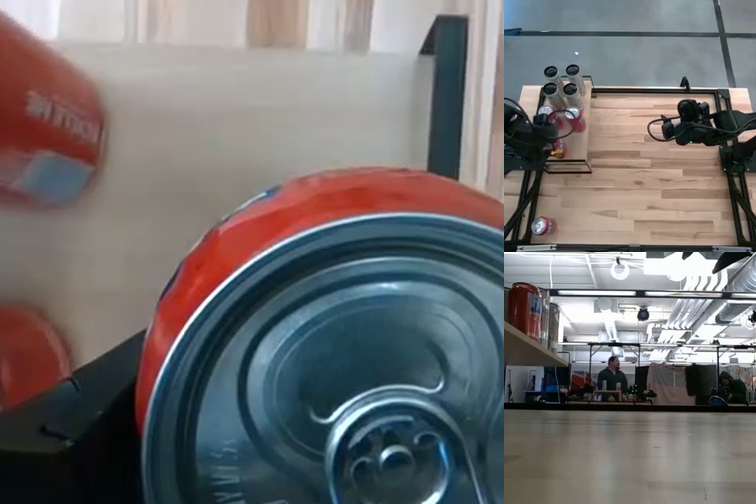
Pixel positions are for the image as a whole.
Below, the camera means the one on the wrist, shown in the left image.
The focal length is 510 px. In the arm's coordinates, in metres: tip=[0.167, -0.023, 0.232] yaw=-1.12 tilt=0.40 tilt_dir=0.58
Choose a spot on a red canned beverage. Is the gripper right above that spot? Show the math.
Red canned beverage: pixel (392, 353)
Where the gripper would land: (348, 337)
Error right in the image ~ 0.004 m
Error up in the image ~ 0.002 m
Image right, in the arm's axes = (cos(yaw), sin(yaw)) = (cos(-1.12), sin(-1.12)) = (0.436, -0.900)
Image up, in the arm's axes = (-sin(yaw), cos(yaw)) = (0.900, 0.436)
Move = error right * image right + error up * image up = 0.004 * (0.436, -0.900) + 0.002 * (0.900, 0.436) = (0.004, -0.003) m
Target = tip + move = (0.167, -0.023) + (0.004, -0.003) = (0.171, -0.026) m
Distance to move = sqrt(0.004**2 + (-0.003)**2) = 0.005 m
Lined up (within 0.02 m)? 0.005 < 0.02, so yes
